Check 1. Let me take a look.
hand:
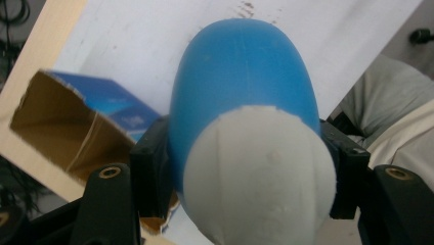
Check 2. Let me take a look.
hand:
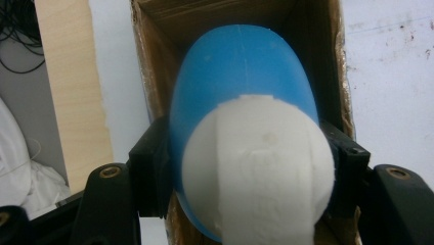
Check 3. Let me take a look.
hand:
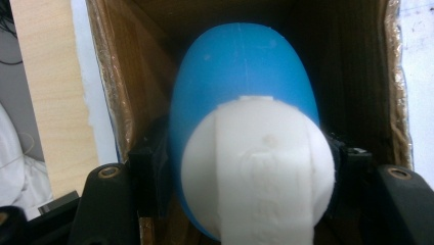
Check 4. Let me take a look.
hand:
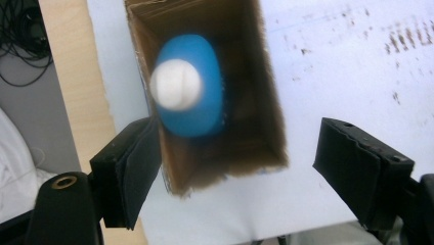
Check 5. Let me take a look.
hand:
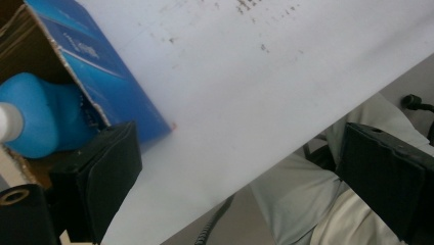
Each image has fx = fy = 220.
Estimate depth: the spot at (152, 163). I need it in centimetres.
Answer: Around 36.2 centimetres
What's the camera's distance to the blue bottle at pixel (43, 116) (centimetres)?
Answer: Around 19.4 centimetres
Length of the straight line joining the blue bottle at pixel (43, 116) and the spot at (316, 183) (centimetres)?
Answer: Around 49.3 centimetres
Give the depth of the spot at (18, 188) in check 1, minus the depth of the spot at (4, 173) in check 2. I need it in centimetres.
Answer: 28.7 centimetres
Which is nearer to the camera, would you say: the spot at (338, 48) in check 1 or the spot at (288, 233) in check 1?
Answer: The spot at (288, 233) in check 1
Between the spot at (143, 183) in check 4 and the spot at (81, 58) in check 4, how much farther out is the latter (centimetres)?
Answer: Around 27.8 centimetres
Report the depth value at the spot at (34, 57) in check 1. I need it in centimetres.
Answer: Around 46.3 centimetres
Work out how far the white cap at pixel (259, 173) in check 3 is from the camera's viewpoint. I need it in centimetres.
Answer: Around 5.7 centimetres
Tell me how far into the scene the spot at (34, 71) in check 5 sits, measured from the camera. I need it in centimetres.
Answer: Around 25.7 centimetres
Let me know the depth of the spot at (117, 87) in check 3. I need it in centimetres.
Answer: Around 8.0 centimetres
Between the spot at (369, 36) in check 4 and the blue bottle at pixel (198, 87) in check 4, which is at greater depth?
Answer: The spot at (369, 36) in check 4
